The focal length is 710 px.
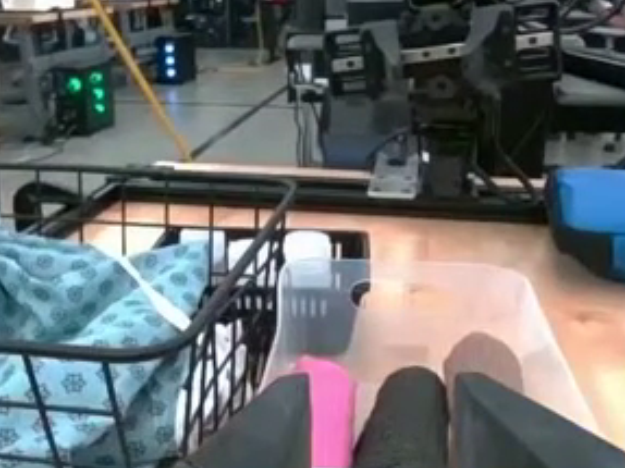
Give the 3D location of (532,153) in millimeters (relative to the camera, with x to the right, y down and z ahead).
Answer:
(365, -132, 1174)

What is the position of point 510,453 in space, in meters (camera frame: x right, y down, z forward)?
(0.023, 0.026, 0.081)

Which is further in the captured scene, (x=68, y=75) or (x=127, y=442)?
(x=68, y=75)

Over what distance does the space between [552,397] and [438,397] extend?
0.176 feet

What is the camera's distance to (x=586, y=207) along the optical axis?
591mm

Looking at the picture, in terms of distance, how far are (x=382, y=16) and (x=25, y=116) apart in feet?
15.06

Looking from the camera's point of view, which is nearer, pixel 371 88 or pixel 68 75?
pixel 371 88

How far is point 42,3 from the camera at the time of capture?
14.804ft

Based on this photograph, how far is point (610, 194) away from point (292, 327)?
1.140ft

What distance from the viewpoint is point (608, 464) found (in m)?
0.07

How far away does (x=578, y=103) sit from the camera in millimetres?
1163

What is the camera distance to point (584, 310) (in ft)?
1.76

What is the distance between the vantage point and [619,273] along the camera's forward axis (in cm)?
56.7

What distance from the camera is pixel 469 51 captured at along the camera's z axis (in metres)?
0.51

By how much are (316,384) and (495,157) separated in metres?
0.50

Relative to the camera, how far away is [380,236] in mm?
697

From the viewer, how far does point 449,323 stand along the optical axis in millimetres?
422

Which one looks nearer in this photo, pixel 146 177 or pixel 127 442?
pixel 127 442

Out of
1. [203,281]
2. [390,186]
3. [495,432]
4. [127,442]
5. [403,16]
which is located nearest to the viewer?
[495,432]

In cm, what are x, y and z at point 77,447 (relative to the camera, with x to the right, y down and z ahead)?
(-9.6, 8.7, 28.2)

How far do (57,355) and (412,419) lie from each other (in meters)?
0.16

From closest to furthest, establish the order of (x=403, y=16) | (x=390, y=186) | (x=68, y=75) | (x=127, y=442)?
(x=127, y=442) → (x=403, y=16) → (x=390, y=186) → (x=68, y=75)

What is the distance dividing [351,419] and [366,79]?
319 mm
